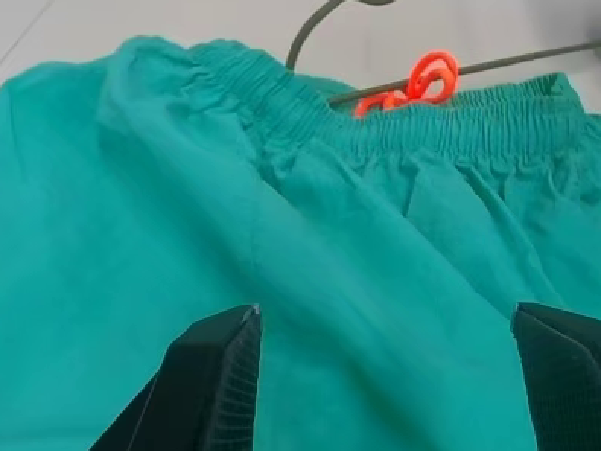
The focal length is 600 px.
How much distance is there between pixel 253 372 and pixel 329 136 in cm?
18.0

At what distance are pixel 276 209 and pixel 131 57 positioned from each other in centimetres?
11.1

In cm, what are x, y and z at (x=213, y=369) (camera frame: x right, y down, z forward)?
(-1.1, 1.8, 7.5)

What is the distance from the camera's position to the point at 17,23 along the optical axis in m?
0.388

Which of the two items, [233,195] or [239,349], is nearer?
[239,349]

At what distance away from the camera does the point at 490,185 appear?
0.242m

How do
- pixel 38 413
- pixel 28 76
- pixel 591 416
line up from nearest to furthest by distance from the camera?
pixel 591 416 < pixel 38 413 < pixel 28 76

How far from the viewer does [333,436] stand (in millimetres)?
171

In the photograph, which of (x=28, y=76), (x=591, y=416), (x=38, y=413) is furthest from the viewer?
(x=28, y=76)

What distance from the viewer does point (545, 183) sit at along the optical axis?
0.238m

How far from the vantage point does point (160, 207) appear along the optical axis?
23.3 centimetres

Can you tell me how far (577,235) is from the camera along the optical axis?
224 mm

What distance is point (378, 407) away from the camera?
17.0 centimetres

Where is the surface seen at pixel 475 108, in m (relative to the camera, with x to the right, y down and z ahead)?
(0.077, -0.051, 0.265)

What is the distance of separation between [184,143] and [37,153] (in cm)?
7.0

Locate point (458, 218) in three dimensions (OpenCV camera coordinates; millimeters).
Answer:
(58, -3, 220)

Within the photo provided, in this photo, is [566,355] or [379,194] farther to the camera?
[379,194]

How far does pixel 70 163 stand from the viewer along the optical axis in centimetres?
25.6

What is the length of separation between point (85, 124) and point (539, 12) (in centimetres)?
27.5

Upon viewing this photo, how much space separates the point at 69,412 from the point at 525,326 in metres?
0.148

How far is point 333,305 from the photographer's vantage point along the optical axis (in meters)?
0.184

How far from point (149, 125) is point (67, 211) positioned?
0.046 meters

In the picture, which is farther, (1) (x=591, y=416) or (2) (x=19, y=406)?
(2) (x=19, y=406)
